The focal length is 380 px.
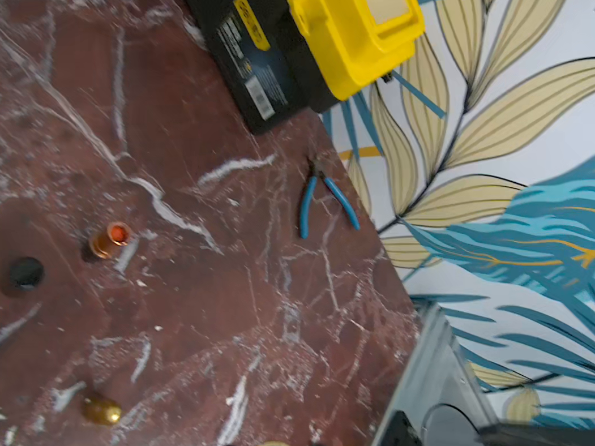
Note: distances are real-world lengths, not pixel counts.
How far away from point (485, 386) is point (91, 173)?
29.63 inches

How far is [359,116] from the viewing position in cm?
61.7

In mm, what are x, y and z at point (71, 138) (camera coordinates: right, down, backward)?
(-194, -67, -317)

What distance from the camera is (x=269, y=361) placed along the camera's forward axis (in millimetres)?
408

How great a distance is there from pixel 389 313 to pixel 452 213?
174 mm

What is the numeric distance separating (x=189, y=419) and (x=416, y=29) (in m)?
0.44

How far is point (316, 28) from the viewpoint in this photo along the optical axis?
0.35 meters

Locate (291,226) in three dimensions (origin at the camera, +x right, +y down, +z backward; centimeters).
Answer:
(-0.9, 0.6, -48.4)

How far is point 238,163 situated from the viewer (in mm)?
445

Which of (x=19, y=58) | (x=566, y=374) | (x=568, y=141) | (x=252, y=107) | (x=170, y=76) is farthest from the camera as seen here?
(x=566, y=374)

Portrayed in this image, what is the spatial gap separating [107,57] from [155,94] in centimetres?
5.2

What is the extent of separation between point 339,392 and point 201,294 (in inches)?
8.86

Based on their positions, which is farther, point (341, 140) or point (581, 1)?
point (341, 140)

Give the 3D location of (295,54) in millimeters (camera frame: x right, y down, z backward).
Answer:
(-3, -153, -380)

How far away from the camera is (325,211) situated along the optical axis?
21.24 inches

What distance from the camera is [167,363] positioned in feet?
1.08

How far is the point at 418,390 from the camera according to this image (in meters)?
0.59

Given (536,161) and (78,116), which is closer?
(78,116)

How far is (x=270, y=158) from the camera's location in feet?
1.59

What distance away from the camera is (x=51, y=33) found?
0.33 m

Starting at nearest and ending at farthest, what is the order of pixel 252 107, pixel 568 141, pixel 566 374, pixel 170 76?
pixel 170 76
pixel 252 107
pixel 568 141
pixel 566 374

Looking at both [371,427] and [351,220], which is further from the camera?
[351,220]

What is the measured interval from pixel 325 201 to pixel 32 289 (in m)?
0.37
